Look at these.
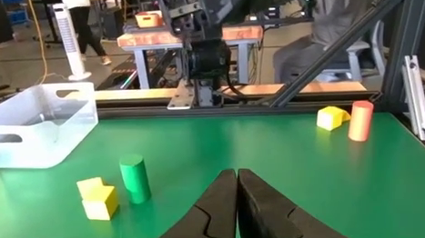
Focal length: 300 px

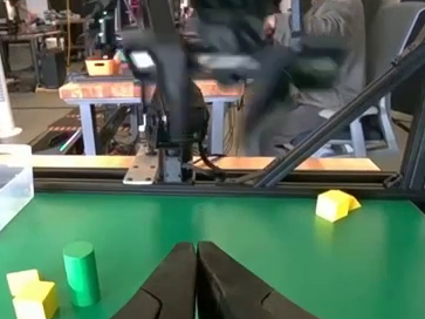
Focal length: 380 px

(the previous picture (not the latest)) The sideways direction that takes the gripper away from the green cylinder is right.
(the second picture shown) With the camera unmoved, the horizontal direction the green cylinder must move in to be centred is right.
